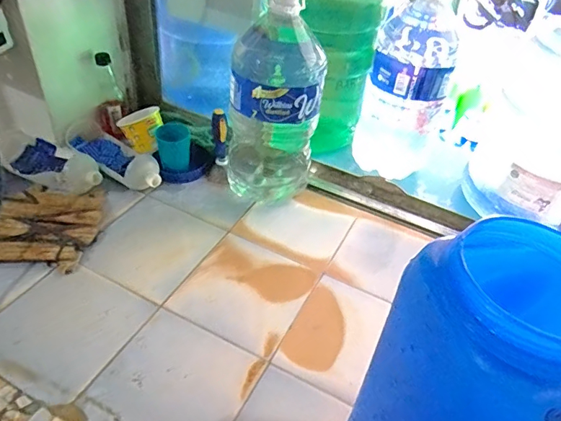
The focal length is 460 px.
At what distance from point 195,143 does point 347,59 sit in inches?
14.75

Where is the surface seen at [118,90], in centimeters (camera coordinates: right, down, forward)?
(-35.3, -26.3, 100.3)

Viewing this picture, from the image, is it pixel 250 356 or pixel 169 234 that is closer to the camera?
pixel 250 356

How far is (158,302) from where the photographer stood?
2.490 ft

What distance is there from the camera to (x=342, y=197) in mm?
1027

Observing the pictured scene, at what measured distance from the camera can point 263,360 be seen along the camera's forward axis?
2.287 ft

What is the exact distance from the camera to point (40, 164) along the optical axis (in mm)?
988

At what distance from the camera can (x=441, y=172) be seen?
40.92 inches

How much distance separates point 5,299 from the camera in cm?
73.3

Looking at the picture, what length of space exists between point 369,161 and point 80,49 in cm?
64.2

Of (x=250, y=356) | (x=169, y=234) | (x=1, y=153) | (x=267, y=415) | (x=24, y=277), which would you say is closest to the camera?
(x=267, y=415)

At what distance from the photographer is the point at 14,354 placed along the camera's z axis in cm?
67.6

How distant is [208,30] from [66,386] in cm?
73.8

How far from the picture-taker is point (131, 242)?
843 mm

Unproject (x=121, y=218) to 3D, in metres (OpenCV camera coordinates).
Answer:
(-0.304, 0.014, 0.891)

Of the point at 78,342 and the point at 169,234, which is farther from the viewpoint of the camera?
the point at 169,234

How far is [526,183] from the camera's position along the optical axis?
2.711ft

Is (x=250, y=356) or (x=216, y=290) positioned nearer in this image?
(x=250, y=356)

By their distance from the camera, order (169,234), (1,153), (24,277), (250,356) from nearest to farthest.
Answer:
(250,356), (24,277), (169,234), (1,153)

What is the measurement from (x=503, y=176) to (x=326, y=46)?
1.405ft

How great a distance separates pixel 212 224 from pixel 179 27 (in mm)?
443

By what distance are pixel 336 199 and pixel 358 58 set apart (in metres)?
0.308

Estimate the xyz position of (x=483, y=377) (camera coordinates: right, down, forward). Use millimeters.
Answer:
(147, 120, 327)
